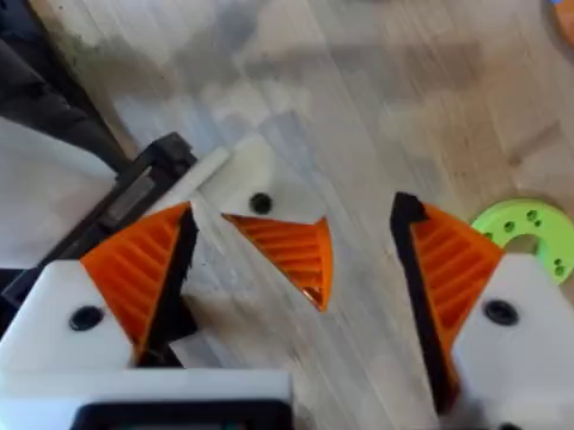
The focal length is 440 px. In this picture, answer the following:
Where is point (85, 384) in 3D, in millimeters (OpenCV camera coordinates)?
(-48, 40, 103)

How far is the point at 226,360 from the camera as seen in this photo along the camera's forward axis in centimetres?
43.9

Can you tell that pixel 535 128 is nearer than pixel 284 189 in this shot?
No

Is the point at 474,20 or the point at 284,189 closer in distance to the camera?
the point at 284,189

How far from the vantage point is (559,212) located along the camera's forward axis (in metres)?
0.357

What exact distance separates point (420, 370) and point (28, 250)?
37.0 cm

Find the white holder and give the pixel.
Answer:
(251, 190)

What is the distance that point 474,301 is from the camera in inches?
5.08

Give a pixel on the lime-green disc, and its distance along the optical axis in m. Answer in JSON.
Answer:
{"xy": [529, 229], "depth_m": 0.362}

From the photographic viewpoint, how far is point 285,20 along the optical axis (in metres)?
0.345

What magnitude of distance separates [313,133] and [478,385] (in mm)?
287

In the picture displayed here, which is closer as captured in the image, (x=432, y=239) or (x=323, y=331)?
(x=432, y=239)

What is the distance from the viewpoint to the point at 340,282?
40.7 centimetres

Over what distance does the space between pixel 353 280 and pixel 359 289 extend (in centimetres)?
1.1

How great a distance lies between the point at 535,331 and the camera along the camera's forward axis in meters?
0.117

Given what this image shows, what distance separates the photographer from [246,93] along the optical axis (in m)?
0.363

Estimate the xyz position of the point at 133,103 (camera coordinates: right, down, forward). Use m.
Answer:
(-0.131, -0.096, 0.371)

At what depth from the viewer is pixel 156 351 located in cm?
12.5

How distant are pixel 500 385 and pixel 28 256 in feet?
0.577
